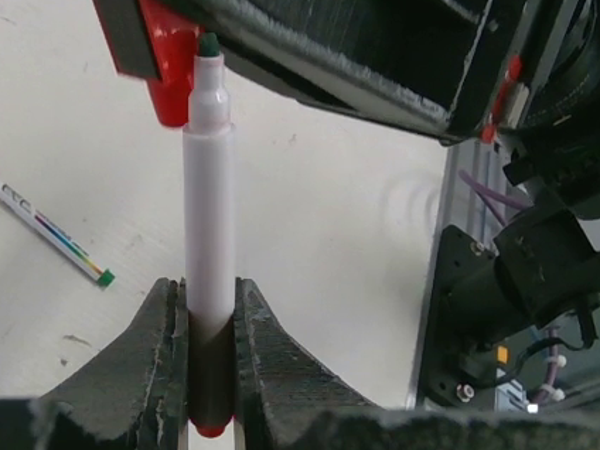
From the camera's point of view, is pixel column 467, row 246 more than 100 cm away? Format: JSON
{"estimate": false}
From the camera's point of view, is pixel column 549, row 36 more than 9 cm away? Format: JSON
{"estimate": true}
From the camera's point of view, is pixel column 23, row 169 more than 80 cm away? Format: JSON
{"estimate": false}
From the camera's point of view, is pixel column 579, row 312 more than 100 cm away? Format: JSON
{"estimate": false}
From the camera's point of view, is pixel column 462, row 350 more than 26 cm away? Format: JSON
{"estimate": true}
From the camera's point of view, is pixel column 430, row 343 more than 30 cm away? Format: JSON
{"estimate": true}
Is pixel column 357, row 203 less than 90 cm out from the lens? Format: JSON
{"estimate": true}
